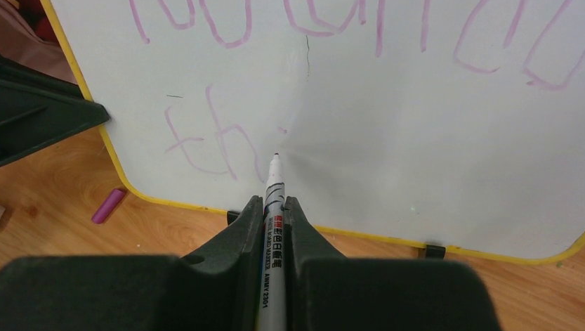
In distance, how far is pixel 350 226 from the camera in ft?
0.783

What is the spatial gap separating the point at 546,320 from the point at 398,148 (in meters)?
0.185

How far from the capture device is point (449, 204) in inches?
7.96

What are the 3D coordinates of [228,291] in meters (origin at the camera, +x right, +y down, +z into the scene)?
(-0.013, 0.025, 0.059)

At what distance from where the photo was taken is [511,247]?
0.700 feet

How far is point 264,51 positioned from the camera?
0.547ft

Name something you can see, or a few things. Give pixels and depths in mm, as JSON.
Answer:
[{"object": "white marker", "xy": [272, 209], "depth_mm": 125}]

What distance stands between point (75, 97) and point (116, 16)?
0.231ft

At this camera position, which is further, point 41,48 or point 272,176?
point 41,48

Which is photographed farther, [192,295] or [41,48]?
[41,48]

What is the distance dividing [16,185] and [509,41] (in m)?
0.472

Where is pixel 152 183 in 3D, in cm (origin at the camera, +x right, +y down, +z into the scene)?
(-12.1, 1.5, 26.0)

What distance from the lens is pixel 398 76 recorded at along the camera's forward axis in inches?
6.22

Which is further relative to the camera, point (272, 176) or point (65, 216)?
point (65, 216)

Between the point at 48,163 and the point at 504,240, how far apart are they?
0.454m

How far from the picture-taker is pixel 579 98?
144 millimetres

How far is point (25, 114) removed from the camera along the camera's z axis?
0.193 m

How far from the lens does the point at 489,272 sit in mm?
242
